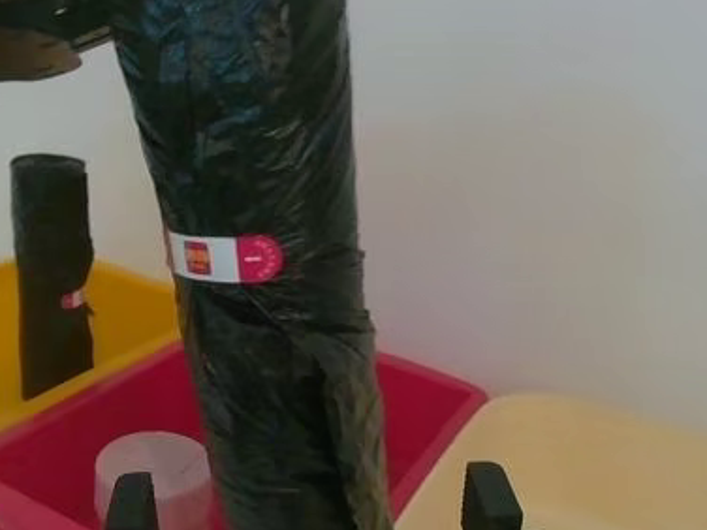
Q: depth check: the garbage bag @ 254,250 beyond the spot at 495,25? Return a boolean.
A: False
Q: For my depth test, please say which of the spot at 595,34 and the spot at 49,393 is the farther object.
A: The spot at 595,34.
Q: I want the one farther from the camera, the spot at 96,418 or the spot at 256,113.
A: The spot at 96,418.
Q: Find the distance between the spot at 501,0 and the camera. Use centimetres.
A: 43.2 cm.
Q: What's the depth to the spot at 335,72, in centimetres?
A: 15.7 cm.
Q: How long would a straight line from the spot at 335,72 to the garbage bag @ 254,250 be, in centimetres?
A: 4.1 cm.
